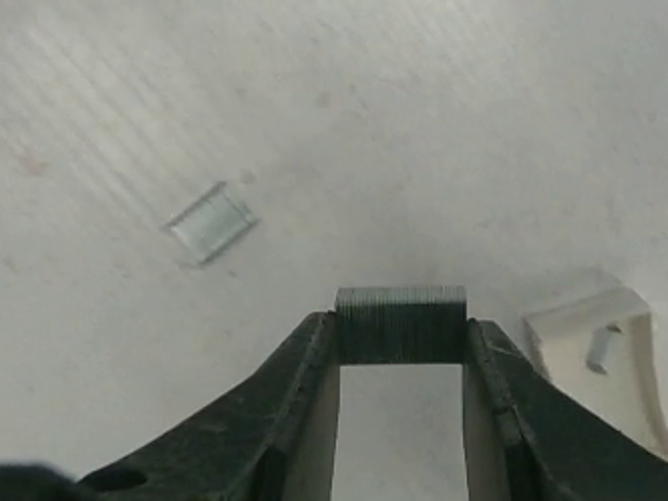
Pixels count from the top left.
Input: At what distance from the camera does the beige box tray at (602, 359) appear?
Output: 216 mm
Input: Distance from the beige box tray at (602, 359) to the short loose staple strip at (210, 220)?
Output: 110 mm
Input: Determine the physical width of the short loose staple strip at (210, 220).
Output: 19 mm
